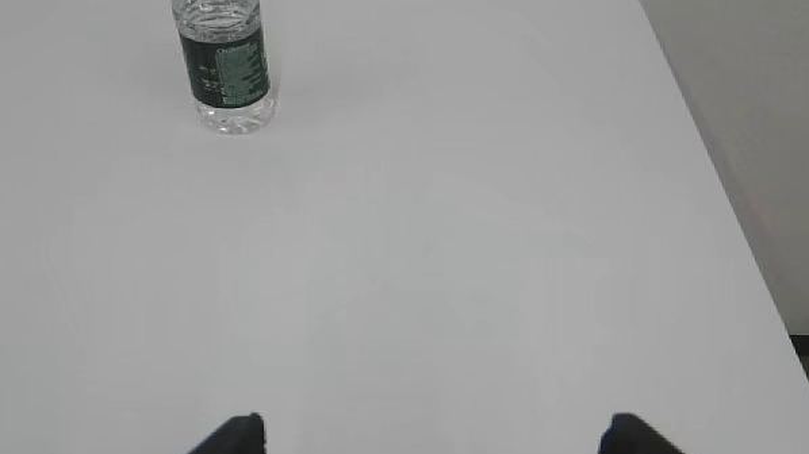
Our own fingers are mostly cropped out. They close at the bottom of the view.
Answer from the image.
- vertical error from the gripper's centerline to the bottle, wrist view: 5.2 centimeters up.
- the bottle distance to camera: 45.7 centimeters.
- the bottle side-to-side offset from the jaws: 13.5 centimeters to the left.
